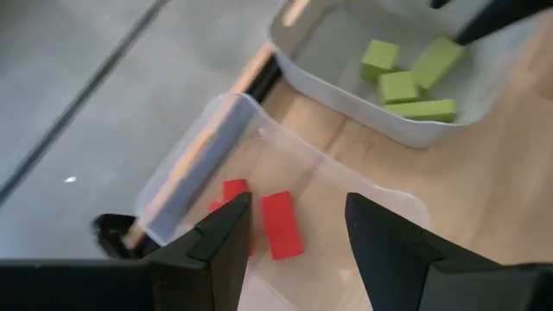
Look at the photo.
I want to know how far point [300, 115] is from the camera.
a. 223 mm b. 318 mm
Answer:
b
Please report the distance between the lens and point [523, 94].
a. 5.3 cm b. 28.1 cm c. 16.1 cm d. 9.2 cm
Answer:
b
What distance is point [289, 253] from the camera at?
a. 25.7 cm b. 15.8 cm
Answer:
a
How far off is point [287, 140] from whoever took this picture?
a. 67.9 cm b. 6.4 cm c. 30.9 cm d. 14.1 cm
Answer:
c
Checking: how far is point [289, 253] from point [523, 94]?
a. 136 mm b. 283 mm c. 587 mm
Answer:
b
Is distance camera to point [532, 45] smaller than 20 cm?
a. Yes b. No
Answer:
b
